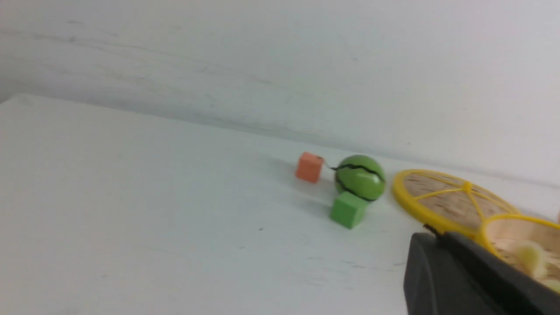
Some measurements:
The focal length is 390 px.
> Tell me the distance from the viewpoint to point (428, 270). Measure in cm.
9.6cm
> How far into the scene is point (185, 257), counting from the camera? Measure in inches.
16.2in
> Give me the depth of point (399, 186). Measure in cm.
66.5cm
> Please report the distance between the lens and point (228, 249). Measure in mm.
441mm
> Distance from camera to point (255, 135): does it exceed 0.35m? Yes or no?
Yes
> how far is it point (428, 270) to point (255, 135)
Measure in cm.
68.7cm
